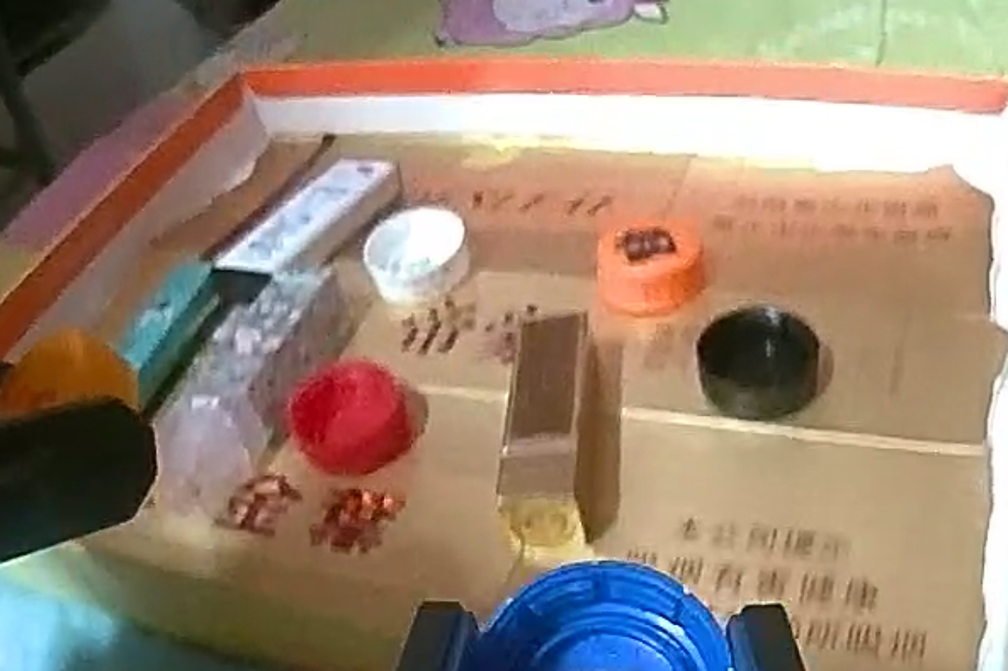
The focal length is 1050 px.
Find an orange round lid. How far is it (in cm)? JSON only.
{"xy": [651, 260], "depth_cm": 28.2}
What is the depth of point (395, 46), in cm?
47.2
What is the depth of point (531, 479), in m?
0.226
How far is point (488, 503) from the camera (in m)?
0.247
